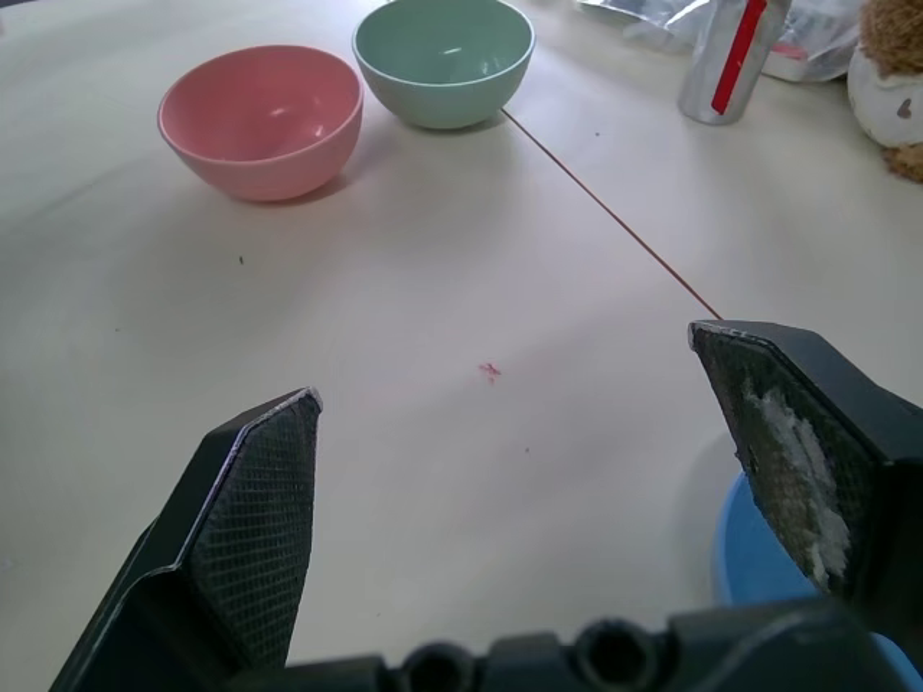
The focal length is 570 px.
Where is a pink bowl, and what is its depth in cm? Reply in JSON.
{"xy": [264, 118], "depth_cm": 40.9}
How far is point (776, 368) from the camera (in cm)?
7.3
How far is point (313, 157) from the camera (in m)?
0.348
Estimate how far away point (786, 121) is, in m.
0.437
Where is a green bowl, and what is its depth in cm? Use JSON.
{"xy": [443, 64], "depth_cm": 45.4}
